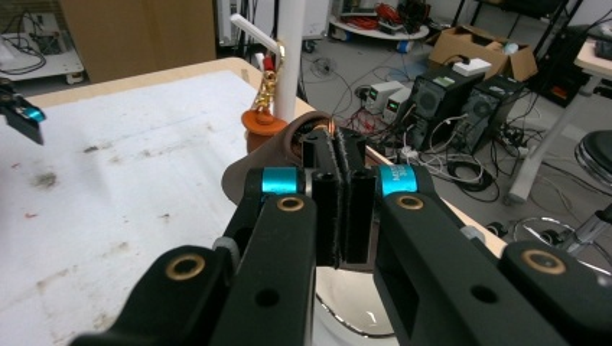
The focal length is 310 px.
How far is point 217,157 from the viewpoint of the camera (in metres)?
0.430

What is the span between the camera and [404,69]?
246.2cm

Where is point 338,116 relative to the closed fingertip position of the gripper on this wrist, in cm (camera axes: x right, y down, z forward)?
(18.3, -33.8, 173.1)

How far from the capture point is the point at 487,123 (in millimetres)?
1514

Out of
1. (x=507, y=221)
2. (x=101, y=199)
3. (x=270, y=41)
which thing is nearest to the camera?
(x=270, y=41)

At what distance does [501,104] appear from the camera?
1.467m

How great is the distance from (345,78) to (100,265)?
6.997ft

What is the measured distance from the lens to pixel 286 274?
2.13 inches

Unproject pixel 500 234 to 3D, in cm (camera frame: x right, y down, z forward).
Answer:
(78.0, 24.8, 125.0)

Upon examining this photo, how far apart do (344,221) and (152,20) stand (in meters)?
1.996

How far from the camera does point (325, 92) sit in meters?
2.039

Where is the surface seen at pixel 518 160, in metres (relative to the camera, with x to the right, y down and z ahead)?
(1.143, -0.063, 1.671)

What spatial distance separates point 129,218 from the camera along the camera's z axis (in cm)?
33.9

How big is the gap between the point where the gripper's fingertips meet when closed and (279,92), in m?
0.180

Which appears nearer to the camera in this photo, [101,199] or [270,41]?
[270,41]

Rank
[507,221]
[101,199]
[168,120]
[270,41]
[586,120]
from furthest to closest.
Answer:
[586,120]
[507,221]
[168,120]
[101,199]
[270,41]

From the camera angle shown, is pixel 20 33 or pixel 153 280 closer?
pixel 153 280

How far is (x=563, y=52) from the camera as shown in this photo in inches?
89.98

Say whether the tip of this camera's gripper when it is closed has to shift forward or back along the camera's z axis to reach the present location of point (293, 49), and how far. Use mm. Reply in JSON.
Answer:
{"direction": "forward", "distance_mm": 138}

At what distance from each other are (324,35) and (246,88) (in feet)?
7.159

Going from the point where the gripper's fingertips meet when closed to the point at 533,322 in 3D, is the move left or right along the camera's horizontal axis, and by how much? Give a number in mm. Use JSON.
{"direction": "right", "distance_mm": 23}

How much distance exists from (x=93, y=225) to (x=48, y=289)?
0.072 metres

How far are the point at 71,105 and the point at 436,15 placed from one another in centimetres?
346.4

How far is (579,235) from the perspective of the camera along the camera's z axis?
98.8 centimetres

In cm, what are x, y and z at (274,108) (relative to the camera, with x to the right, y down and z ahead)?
(-2.8, -5.8, 28.6)

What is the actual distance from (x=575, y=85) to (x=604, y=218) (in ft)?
6.350
